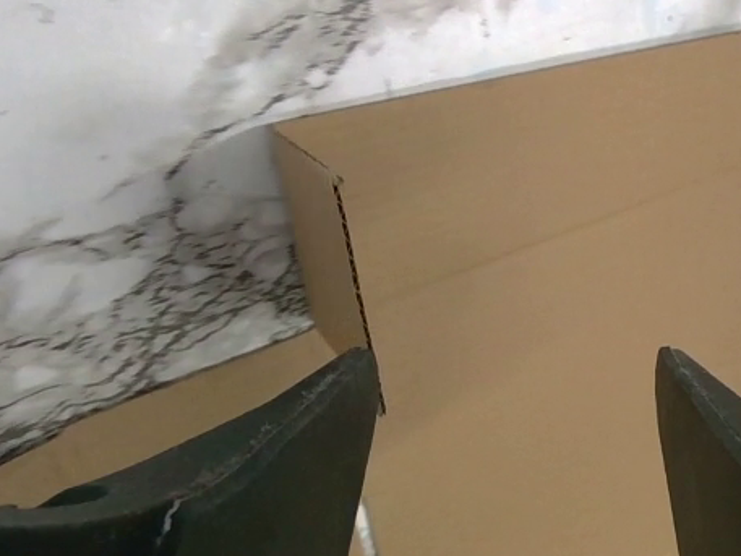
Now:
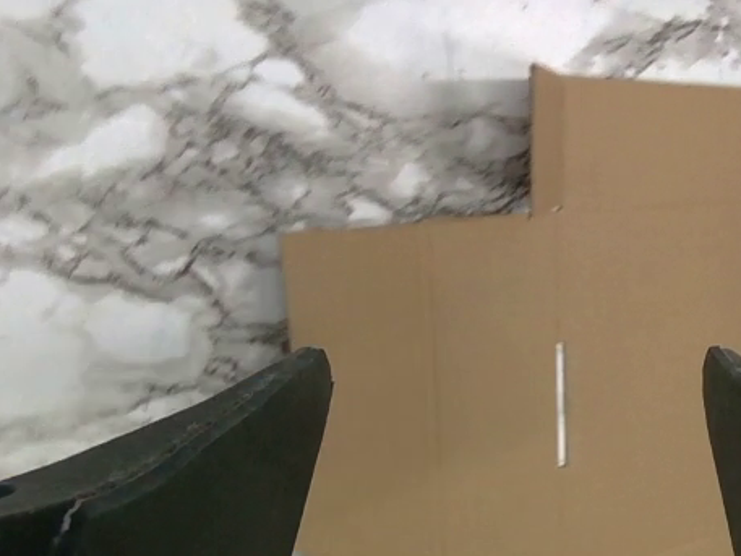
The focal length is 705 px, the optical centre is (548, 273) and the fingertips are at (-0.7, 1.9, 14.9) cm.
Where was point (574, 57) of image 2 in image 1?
[196, 82]
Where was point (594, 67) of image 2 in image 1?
[242, 89]
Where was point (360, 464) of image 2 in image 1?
out of view
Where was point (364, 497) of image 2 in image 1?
out of view
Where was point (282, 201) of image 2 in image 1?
out of view
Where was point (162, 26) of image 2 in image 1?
out of view
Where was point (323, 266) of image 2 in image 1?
out of view
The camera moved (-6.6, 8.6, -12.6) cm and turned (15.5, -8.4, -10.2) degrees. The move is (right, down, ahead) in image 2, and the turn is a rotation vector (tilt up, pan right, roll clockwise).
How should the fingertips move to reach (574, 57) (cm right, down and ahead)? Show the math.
In image 1: (196, 82)
Lens distortion: small
Without the rotation = (196, 82) rotated by (-15.5, 8.4, 10.2) degrees = (348, 237)
Parallax in x = 348 - 574 = -226 px
Pixels from centre = 348 - 548 = -200 px
Depth = (focal length × move right - pixels from centre × move ahead) / parallax = (705 × (-6.6) - (-200) × (-12.6)) / (-226) = (-4653 - 2520) / (-226) = -7173 / (-226) = 31.7 cm
Right of the camera = (x - centre x) × depth / focal length = (574 - 548) × 31.7 / 705 = 1.2 cm
Down from the camera = (y - centre y) × depth / focal length = (57 - 273) × 31.7 / 705 = -9.7 cm
From the fingertips = (right, down, depth) - fingertips = (1.2, -9.7, 31.7) - (-0.7, 1.9, 14.9) = (1.9, -11.6, 16.8) cm
Is that point where the fingertips would close? no
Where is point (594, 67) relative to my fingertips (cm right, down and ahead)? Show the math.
In image 1: (242, 89)
Lens distortion: small
Without the rotation = (242, 89) rotated by (-15.5, 8.4, 10.2) degrees = (385, 249)
Parallax in x = 385 - 594 = -209 px
Pixels from centre = 385 - 548 = -163 px
Depth = (focal length × move right - pixels from centre × move ahead) / parallax = (705 × (-6.6) - (-163) × (-12.6)) / (-209) = (-4653 - 2053.8) / (-209) = -6706.8 / (-209) = 32.1 cm
Right of the camera = (x - centre x) × depth / focal length = (594 - 548) × 32.1 / 705 = 2.1 cm
Down from the camera = (y - centre y) × depth / focal length = (67 - 273) × 32.1 / 705 = -9.4 cm
From the fingertips = (right, down, depth) - fingertips = (2.1, -9.4, 32.1) - (-0.7, 1.9, 14.9) = (2.8, -11.3, 17.2) cm
Is that point where the fingertips would close? no
